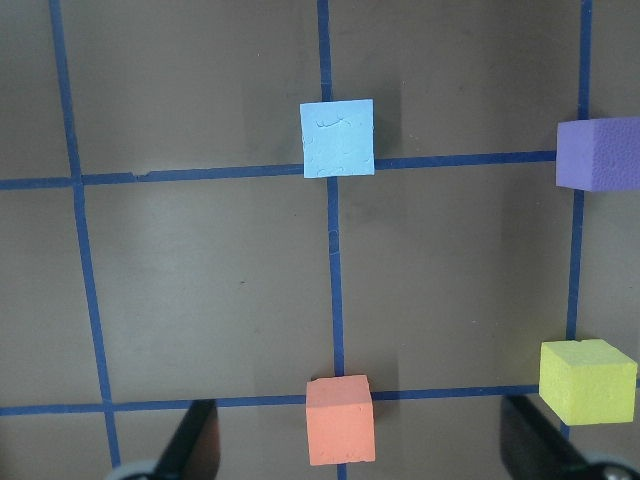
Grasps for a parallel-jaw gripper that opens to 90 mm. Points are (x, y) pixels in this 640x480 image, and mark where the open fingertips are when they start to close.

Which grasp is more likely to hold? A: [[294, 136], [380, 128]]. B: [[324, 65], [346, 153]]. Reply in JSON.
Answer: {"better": "A", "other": "finger_hits_object"}

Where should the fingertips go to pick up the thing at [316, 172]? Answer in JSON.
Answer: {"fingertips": [[291, 141], [381, 138]]}

